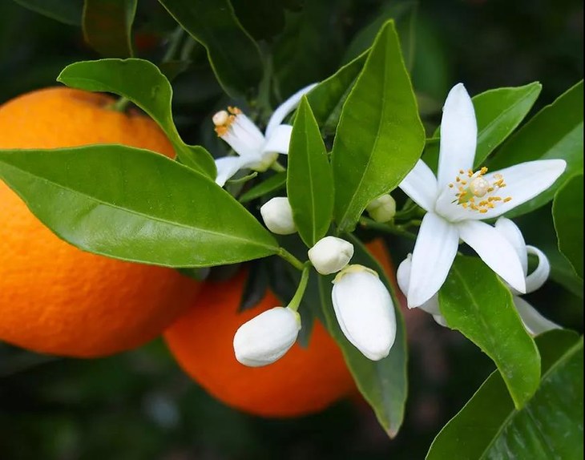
Q1. Is the white flower bud at pixel x=365, y=311's width bigger than 2.1 cm? Reply YES or NO.
A1. NO

Q2. How long is the flower center at pixel x=478, y=190 in reality?
A2. 1.2 cm

Q3. Whats the length of the white flower bud at pixel x=365, y=311
A3. 1.7 cm

Q4. I'd like the distance from the camera to the white flower at pixel x=467, y=203.
A4. 21.7 cm

Q5. Find the true width of the white petal at pixel x=457, y=135.
A5. 0.7 cm

Q6. distance camera the flower center at pixel x=478, y=190
A6. 21.7 cm

